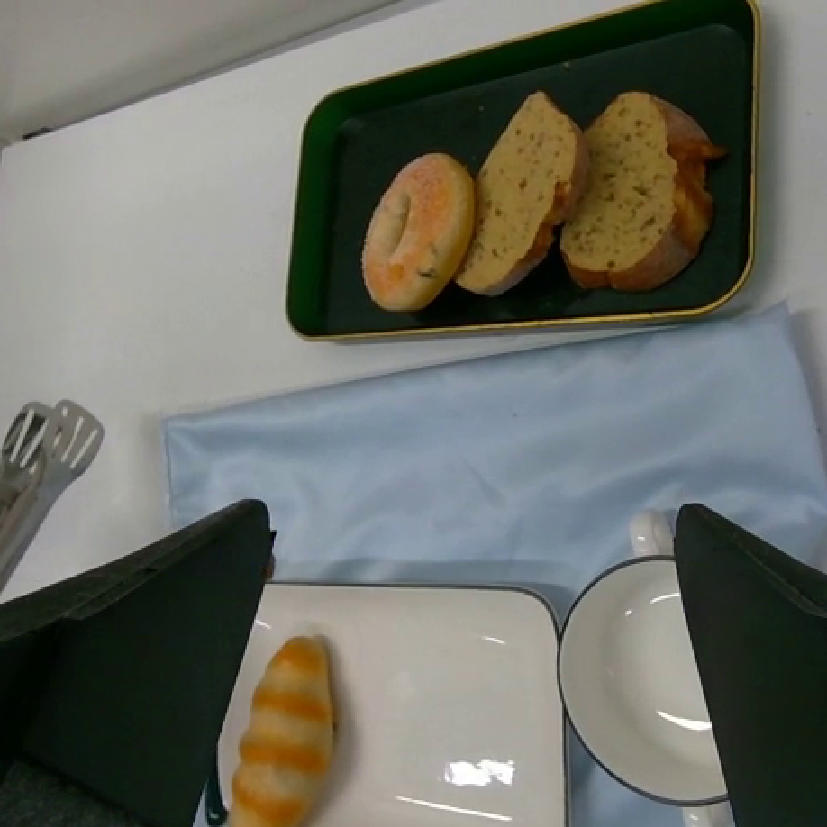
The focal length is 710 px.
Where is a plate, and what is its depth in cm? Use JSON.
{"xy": [447, 773], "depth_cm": 39.8}
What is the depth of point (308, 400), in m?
0.488
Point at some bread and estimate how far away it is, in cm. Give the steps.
Location: (644, 217)
Edges: (622, 288), (666, 101)
Apparent size = √((666 - 622)² + (288 - 101)²) = 192 px
Physical size ≈ 10.2 cm
Distance = focal length × physical size / apparent size = 710 × 10.2 / 192 = 37.7 cm
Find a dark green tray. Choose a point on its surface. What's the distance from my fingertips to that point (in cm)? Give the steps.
Where the fingertips would meet: at (469, 518), depth ≈ 14.9 cm
Dark green tray: at (687, 53), depth ≈ 39.7 cm
Forward = object depth - fingertip depth = 39.7 - 14.9 = 24.8 cm
Right of the fingertips ≈ 11.4 cm
Down from the fingertips ≈ -23.1 cm
Straight-line distance = √(forward² + right² + down²) = √(24.8² + 11.4² + (-23.1)²) = 35.8 cm
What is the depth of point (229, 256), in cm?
56.5
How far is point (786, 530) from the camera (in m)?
0.335
